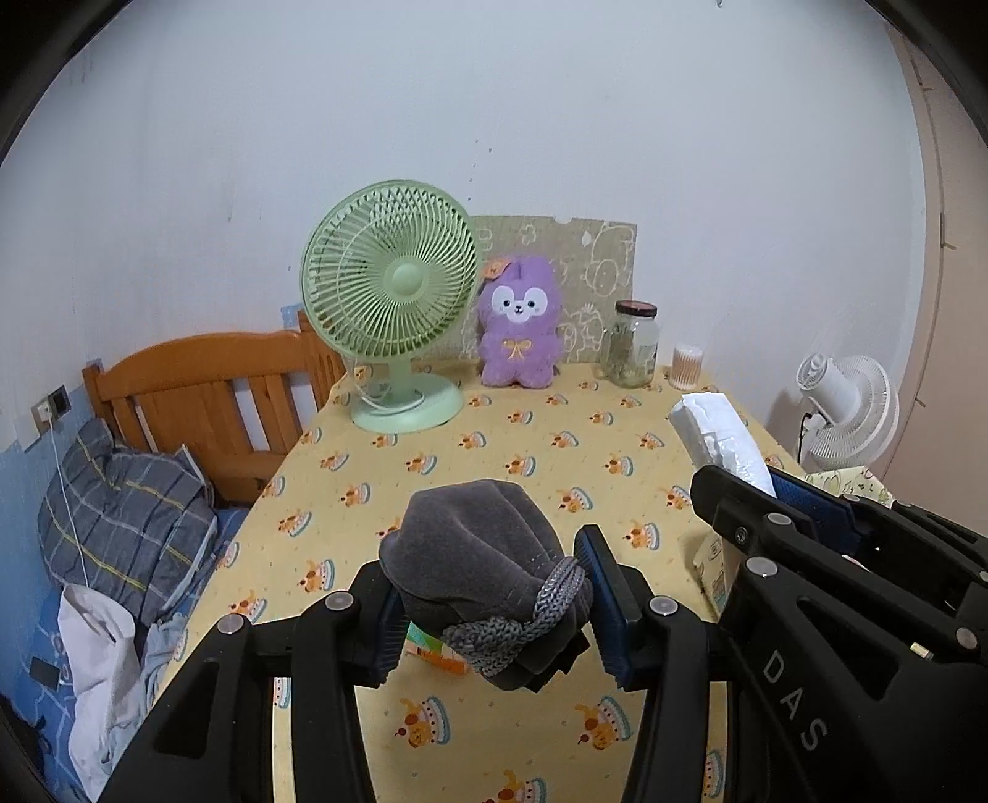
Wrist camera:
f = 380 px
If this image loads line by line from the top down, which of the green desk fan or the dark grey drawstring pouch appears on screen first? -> the green desk fan
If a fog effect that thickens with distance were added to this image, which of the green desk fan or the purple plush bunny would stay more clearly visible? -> the green desk fan
